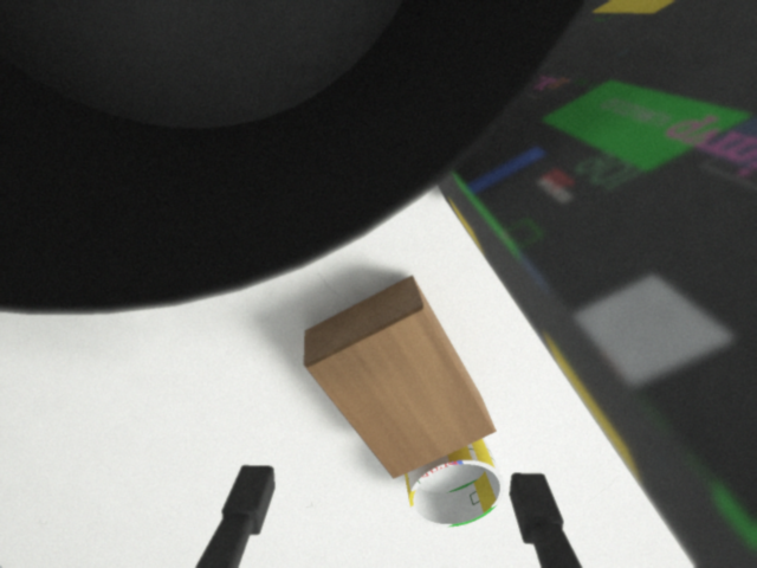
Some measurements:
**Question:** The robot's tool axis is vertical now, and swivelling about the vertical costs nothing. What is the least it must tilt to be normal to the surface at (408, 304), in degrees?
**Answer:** 89°.

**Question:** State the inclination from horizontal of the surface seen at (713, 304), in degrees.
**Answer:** 90°.

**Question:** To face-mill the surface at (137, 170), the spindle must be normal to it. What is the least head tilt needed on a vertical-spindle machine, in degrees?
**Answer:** 83°.

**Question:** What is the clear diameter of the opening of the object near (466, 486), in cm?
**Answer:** 3.5 centimeters.

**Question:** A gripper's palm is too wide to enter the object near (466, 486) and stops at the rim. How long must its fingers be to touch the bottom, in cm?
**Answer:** 1.5 centimeters.

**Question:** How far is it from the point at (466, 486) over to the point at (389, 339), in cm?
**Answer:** 10.1 centimeters.

